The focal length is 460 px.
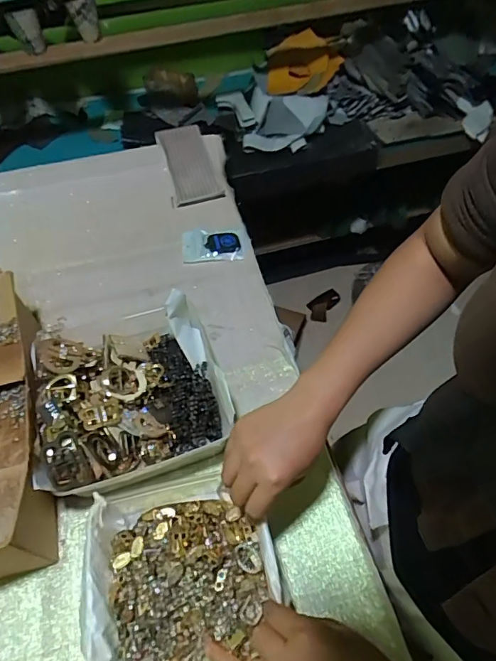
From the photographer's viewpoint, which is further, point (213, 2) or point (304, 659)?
point (213, 2)

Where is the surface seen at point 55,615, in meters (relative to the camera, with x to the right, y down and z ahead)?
(-0.186, 0.276, 0.447)

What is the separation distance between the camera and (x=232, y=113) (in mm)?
1040

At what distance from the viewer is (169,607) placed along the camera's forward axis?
404 mm

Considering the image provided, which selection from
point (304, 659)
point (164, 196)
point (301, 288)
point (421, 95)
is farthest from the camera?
point (301, 288)

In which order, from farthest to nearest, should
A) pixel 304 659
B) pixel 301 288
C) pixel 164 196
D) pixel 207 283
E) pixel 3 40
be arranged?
1. pixel 301 288
2. pixel 3 40
3. pixel 164 196
4. pixel 207 283
5. pixel 304 659

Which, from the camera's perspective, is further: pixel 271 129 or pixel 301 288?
pixel 301 288

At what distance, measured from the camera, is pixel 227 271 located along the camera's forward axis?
2.223 ft

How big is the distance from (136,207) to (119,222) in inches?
1.47

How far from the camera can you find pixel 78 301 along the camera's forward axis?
2.132 ft

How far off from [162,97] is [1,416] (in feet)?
2.59

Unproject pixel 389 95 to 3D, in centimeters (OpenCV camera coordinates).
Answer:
(31.1, -51.6, 101.5)

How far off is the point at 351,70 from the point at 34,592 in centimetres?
110.5

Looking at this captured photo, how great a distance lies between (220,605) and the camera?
40.3 centimetres

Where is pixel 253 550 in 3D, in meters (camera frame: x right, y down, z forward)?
(0.005, 0.204, 0.429)

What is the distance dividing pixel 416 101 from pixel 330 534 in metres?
0.93

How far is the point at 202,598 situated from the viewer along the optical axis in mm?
407

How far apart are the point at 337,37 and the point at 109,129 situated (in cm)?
55.1

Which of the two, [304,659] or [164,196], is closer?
[304,659]

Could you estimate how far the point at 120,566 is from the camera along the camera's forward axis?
430mm

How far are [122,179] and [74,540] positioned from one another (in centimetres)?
56.0

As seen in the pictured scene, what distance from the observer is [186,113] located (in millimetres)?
1036

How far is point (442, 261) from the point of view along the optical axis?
0.40 meters
